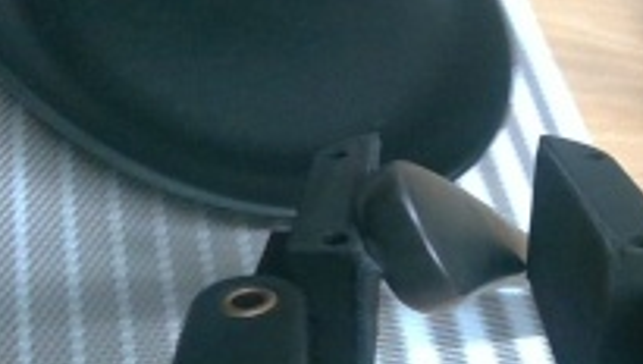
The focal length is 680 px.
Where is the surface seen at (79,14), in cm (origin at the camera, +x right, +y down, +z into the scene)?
(-8.0, -5.6, 23.7)

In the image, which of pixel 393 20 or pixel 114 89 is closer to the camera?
pixel 114 89

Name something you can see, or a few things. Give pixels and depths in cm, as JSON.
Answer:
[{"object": "black plate", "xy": [205, 1], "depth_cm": 26.3}]

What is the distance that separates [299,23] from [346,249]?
206mm

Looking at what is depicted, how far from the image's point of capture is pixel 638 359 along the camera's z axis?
0.08 meters

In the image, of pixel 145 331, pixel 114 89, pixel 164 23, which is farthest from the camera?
pixel 164 23

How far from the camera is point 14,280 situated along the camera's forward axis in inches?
7.72

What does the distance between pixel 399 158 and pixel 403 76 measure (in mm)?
45

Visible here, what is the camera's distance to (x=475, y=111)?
25.9cm

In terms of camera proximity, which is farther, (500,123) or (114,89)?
(500,123)

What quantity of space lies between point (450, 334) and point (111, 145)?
0.13 m

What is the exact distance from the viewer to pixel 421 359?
0.23 meters

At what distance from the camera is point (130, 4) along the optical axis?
0.814ft

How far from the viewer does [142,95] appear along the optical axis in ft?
0.75

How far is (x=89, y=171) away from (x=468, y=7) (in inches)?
6.79

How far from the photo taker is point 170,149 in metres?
0.21

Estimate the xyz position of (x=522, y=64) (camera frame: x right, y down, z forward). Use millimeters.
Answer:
(99, -58, 327)

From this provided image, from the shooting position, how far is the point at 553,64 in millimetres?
336
